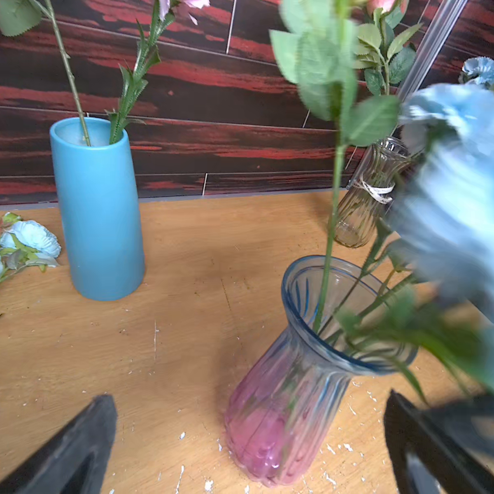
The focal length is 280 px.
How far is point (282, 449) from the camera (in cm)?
23.3
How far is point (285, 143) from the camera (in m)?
0.658
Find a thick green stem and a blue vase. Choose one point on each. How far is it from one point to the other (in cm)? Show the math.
Thick green stem: at (339, 167), depth ~ 20.3 cm
Blue vase: at (95, 173), depth ~ 28.4 cm
Offset across the image ~ 22.3 cm
Depth offset = 28.4 - 20.3 = 8.1 cm
Total distance = sqrt(offset across the image**2 + depth offset**2) = sqrt(22.3**2 + 8.1**2) = 23.7 cm
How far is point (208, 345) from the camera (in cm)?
38.7
